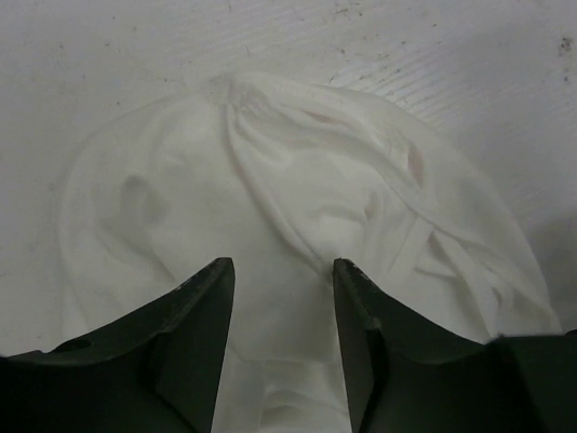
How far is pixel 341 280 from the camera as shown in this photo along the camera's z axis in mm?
130

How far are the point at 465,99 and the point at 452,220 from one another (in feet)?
0.21

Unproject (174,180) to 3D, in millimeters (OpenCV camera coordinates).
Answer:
(-46, -15, 173)

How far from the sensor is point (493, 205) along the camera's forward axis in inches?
7.29

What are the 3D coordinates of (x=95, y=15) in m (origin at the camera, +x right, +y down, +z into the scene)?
(-0.085, -0.089, 0.187)

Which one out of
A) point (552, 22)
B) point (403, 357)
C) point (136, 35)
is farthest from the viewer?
point (552, 22)

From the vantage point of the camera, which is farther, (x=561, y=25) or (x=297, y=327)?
(x=561, y=25)

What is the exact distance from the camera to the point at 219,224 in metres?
0.17

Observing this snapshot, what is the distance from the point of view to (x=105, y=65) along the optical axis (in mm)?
186

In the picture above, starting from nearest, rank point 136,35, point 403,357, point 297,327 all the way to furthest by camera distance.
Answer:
point 403,357, point 297,327, point 136,35

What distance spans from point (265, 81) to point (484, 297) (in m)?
0.13

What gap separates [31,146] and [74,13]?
0.06 m

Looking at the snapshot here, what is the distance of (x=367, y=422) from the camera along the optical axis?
0.301 feet

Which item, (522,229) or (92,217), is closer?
(92,217)

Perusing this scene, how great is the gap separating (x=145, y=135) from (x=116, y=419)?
138 mm

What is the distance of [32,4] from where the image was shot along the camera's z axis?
18.5 centimetres

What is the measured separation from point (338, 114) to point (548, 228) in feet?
0.39

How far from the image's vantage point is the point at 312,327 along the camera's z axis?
0.17 m

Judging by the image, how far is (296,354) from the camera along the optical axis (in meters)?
0.17

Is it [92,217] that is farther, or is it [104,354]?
[92,217]

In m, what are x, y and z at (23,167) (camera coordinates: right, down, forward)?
(-0.112, -0.021, 0.178)

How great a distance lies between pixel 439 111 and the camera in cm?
20.2

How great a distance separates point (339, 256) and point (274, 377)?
55 millimetres
